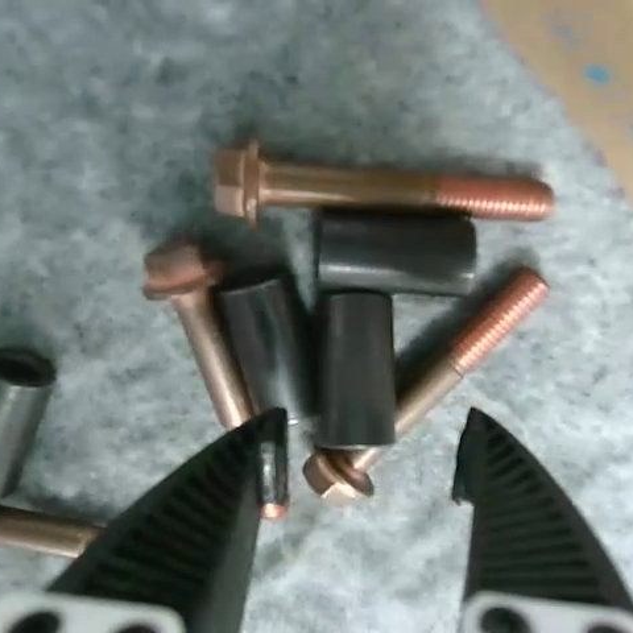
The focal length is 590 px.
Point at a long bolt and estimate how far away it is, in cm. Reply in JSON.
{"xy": [377, 183], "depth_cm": 12.8}
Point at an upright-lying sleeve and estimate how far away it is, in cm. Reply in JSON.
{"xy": [355, 367], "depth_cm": 13.0}
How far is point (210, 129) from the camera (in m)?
0.13
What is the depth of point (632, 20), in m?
0.09
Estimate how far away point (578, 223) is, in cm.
14.1
